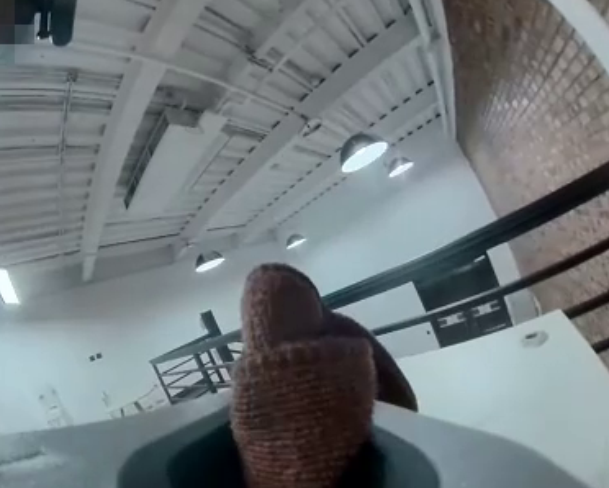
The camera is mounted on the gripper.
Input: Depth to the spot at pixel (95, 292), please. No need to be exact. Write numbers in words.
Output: three hundred fifty centimetres
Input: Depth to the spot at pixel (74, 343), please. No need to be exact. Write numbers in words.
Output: two hundred ninety centimetres
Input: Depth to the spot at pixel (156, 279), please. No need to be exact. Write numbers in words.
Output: four hundred fifty centimetres
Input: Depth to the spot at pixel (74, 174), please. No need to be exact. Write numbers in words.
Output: one hundred ninety-one centimetres
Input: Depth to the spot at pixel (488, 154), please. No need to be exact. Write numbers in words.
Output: three hundred three centimetres
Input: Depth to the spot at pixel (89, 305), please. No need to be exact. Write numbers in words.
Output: three hundred thirty-three centimetres
